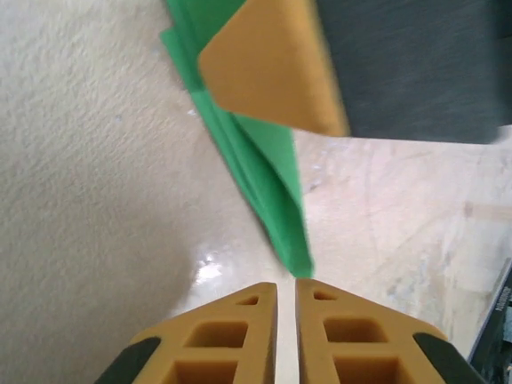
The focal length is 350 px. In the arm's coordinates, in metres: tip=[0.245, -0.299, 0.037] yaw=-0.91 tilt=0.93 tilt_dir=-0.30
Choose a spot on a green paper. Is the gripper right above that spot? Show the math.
Green paper: at (255, 148)
Going straight down, the gripper lands at: (229, 277)
Gap right in the picture ≈ 0.007 m
Gap up in the picture ≈ 0.041 m
Picture right, in the arm's axes = (cos(yaw), sin(yaw)) = (cos(-0.91), sin(-0.91)) = (0.614, -0.790)
Picture up, in the arm's axes = (-sin(yaw), cos(yaw)) = (0.790, 0.614)
Move = gap right × picture right + gap up × picture up = 0.007 × (0.614, -0.790) + 0.041 × (0.790, 0.614) = (0.037, 0.020) m
New position = tip + move = (0.245, -0.299) + (0.037, 0.020) = (0.282, -0.279) m
Length of the move = √(0.037² + 0.020²) = 0.042 m
Lined up (within 0.02 m)? 0.042 ≥ 0.02, so no
